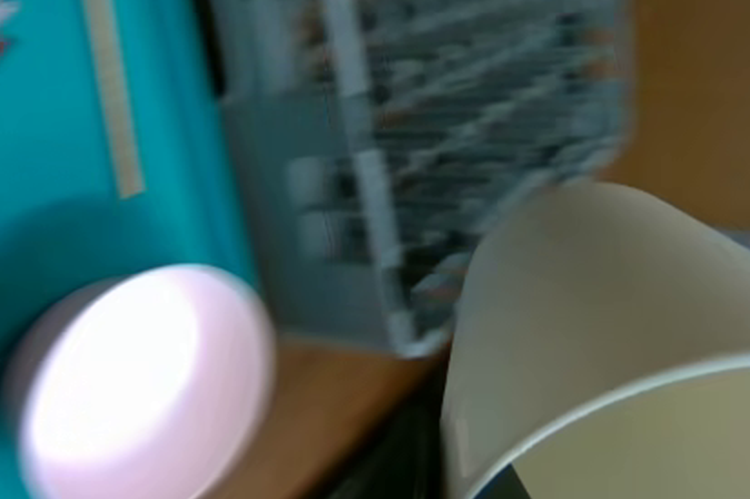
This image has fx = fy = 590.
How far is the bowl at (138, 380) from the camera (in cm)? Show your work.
Physical size ≈ 12.1 cm
Opposite edges: (19, 432), (271, 367)
Size in pixels = sqrt((271 - 19)^2 + (432 - 367)^2) = 260 px
Distance from the camera = focal length * physical size / size in pixels = 590 * 12.1 / 260 = 27.5 cm
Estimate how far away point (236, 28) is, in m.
0.297
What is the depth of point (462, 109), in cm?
53.5
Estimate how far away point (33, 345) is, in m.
0.241
